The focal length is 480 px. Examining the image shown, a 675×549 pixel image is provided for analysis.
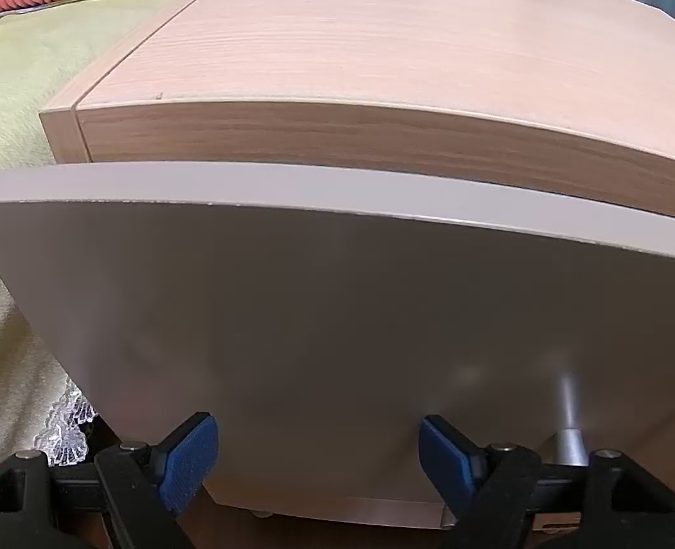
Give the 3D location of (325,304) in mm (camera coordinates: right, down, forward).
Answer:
(-2, 6, 101)

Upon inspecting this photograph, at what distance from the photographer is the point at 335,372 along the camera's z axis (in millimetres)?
117

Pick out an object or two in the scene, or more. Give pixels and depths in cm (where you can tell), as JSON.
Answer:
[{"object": "light wood nightstand", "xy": [379, 40]}, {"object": "silver handle", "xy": [570, 447], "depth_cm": 12.1}]

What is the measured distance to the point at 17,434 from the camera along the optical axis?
306mm

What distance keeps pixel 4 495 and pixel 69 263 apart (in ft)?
0.178

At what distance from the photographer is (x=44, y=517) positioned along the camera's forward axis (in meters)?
0.064

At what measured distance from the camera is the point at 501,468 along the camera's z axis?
0.086m

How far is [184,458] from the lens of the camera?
4.19 inches

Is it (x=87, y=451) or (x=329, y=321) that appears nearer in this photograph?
(x=329, y=321)

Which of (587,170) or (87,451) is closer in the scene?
(587,170)

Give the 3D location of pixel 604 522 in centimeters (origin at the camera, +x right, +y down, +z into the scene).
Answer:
(4.3, 3.8, 6.1)

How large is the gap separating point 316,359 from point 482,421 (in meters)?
0.050

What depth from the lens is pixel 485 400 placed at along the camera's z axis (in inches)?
4.64

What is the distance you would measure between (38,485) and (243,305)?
2.25 inches

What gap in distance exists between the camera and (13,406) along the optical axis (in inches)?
11.96

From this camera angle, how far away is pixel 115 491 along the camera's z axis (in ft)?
0.245

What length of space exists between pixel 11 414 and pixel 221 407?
27.9 cm
